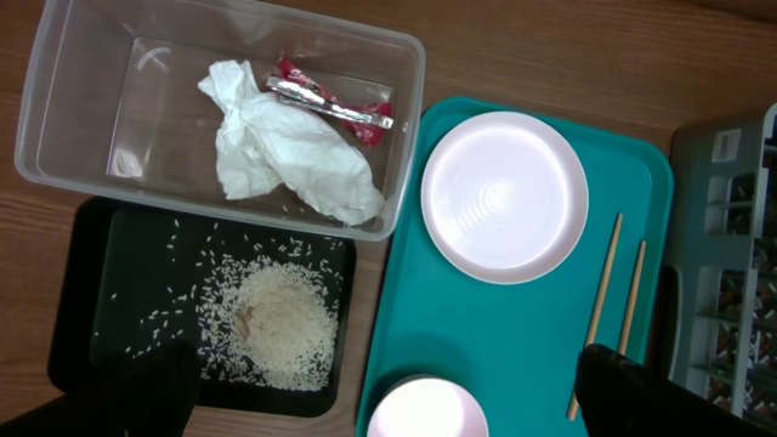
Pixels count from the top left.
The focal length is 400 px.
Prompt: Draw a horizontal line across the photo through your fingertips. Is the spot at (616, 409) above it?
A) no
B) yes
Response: A

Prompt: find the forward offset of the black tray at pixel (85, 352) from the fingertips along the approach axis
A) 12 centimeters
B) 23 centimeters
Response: B

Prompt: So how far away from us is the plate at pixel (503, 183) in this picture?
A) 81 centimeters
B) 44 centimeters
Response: B

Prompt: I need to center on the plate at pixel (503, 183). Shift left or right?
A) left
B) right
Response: B

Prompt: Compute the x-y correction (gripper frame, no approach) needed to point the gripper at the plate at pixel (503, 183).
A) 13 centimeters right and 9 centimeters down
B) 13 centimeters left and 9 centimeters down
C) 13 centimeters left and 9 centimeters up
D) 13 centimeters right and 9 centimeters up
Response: A

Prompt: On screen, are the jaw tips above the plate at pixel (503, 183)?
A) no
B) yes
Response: A

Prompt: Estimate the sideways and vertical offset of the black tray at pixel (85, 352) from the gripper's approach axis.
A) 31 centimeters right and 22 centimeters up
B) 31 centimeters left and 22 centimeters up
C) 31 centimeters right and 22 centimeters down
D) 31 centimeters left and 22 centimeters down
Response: D

